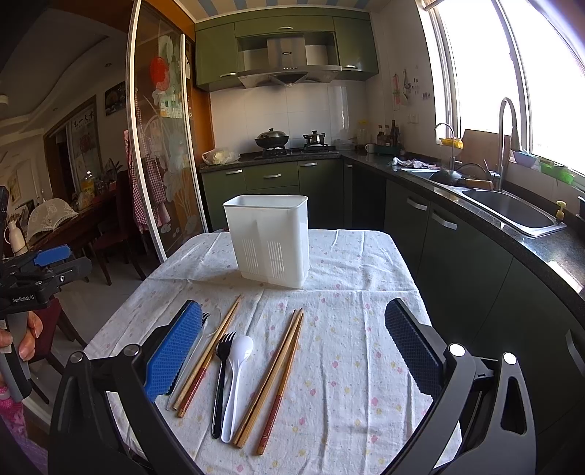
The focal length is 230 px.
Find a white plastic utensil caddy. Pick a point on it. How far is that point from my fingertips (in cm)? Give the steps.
Where the fingertips would meet: at (292, 303), depth ≈ 12.9 cm
White plastic utensil caddy: at (269, 226), depth ≈ 35.9 cm
Forward = object depth − fingertip depth = 35.9 − 12.9 = 23.0 cm
Right of the fingertips ≈ -3.5 cm
Down from the fingertips ≈ -6.0 cm
Distance = √(forward² + right² + down²) = √(23.0² + (-3.5)² + (-6.0)²) = 24.0 cm
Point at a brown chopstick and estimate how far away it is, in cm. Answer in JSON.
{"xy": [287, 373], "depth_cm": 24.4}
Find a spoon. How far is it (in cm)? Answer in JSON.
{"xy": [242, 345], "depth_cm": 28.2}
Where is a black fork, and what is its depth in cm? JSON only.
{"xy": [224, 345], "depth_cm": 28.2}
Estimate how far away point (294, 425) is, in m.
0.183
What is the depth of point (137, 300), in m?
0.391
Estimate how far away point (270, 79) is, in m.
1.770
